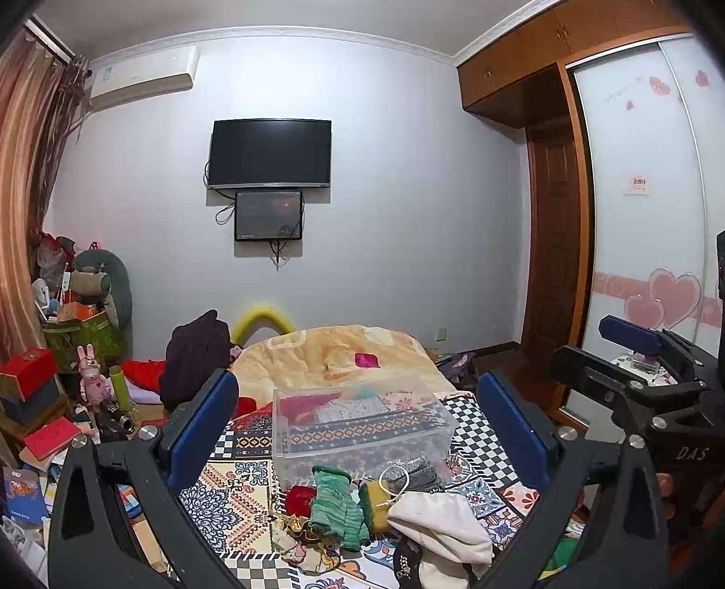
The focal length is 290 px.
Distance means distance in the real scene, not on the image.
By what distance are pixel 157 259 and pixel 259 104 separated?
1.153 metres

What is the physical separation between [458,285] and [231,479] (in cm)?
201.7

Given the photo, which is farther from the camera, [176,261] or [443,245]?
[443,245]

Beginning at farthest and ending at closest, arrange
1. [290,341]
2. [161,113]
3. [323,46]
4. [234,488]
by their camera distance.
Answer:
[323,46], [161,113], [290,341], [234,488]

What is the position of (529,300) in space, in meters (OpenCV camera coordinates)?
(1.466, 0.059, 2.224)

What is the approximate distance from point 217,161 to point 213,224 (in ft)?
1.236

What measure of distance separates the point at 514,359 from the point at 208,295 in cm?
237.7

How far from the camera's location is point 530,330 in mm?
2220

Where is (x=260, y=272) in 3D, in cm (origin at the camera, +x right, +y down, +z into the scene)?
(-60.6, -13.0, 164.3)

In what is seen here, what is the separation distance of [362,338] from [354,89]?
64.09 inches

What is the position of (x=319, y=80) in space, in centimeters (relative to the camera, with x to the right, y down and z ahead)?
(-27.6, -140.7, 149.9)

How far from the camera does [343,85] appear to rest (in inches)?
61.10

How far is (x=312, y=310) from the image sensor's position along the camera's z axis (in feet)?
5.856

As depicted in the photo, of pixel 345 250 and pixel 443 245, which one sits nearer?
pixel 345 250

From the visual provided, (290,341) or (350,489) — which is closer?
(350,489)

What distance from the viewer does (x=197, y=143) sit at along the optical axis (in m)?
1.361

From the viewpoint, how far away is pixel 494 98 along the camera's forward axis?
1547mm

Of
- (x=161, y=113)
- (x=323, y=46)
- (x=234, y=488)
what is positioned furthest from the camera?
(x=323, y=46)

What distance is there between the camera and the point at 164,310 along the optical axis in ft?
4.866

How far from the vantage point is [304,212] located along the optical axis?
1655mm

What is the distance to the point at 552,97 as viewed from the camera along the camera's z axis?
1.286 metres

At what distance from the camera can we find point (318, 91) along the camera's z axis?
151.7 centimetres

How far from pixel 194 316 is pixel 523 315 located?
101.72 inches
